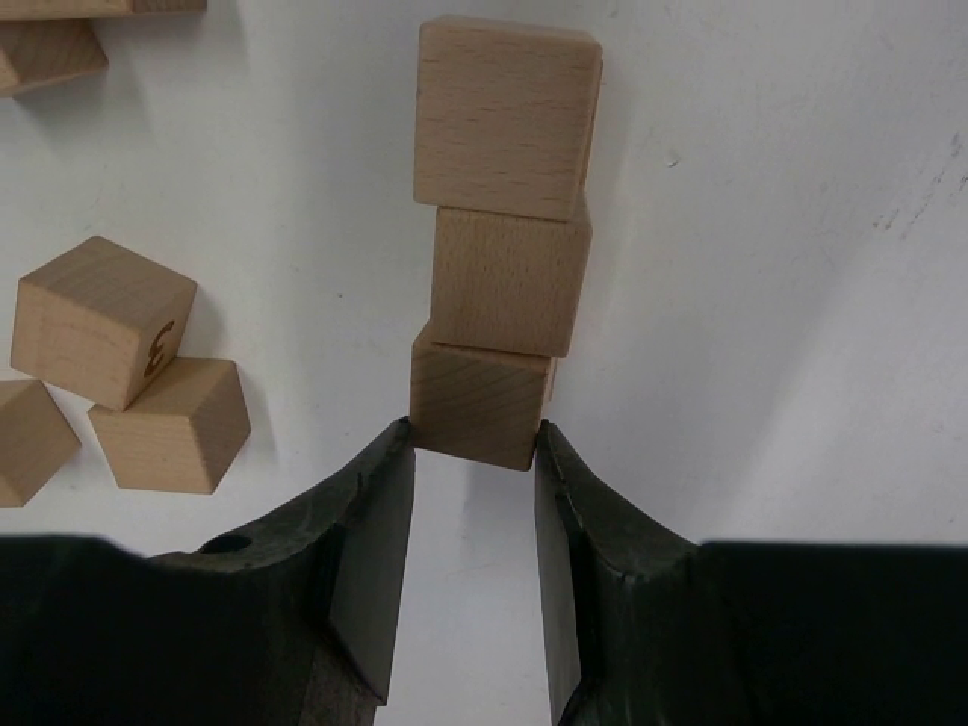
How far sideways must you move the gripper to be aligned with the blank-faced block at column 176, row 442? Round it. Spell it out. left eight centimetres
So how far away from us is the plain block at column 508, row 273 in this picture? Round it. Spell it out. twelve centimetres
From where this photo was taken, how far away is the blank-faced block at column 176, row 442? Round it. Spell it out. seventeen centimetres
